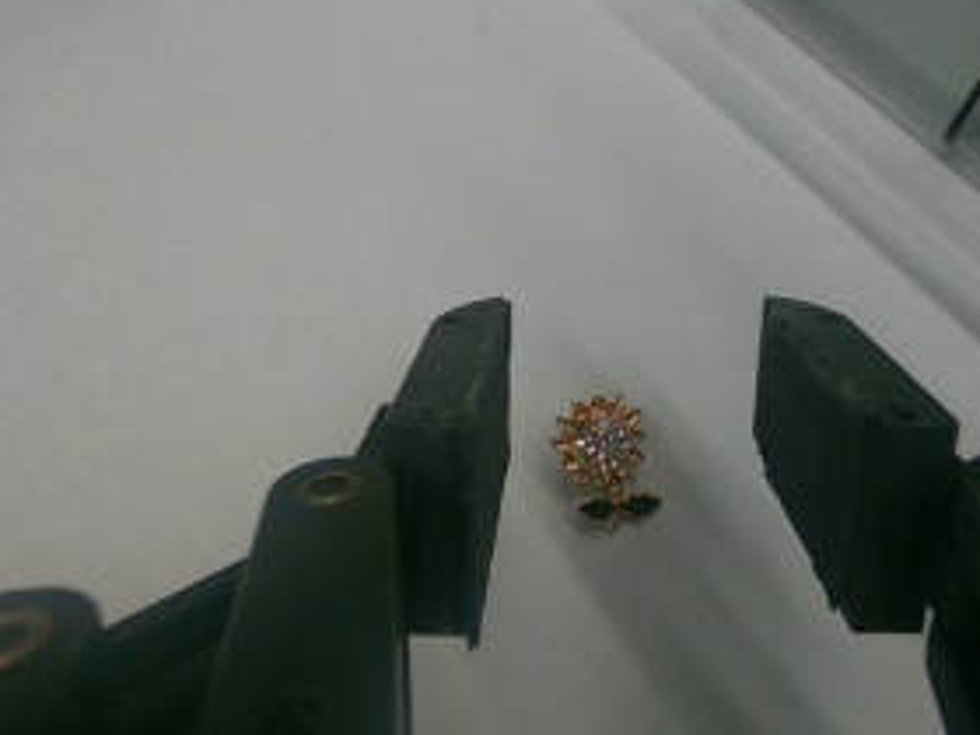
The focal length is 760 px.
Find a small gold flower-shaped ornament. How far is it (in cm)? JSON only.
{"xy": [600, 439], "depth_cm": 12.1}
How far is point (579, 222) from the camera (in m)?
0.145
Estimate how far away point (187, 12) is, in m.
0.175
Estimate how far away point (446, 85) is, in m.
0.161
